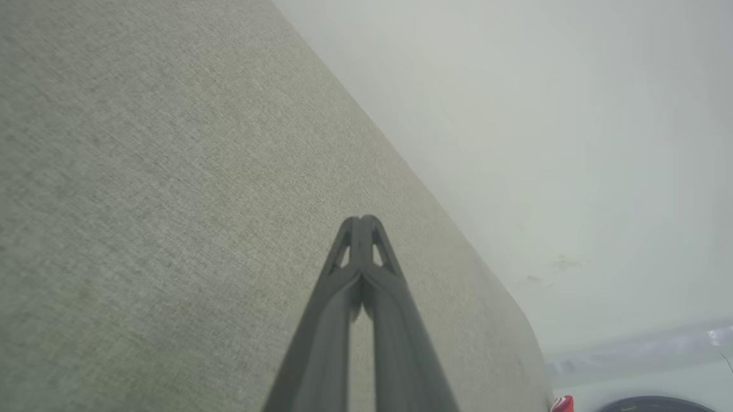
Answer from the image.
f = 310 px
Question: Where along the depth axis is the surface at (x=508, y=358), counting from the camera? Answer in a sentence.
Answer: The distance between the lens and the surface at (x=508, y=358) is 416 millimetres.

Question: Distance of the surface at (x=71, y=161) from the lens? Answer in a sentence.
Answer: The distance from the camera to the surface at (x=71, y=161) is 140 millimetres.

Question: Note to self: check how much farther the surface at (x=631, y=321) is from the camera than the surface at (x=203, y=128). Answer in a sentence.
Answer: Relative to the camera, the surface at (x=631, y=321) is deeper than the surface at (x=203, y=128) by 683 millimetres.

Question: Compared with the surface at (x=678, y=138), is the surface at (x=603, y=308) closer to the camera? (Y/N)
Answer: N

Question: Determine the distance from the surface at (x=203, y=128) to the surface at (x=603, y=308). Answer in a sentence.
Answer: The surface at (x=603, y=308) lies at a distance from the surface at (x=203, y=128) of about 1154 millimetres.

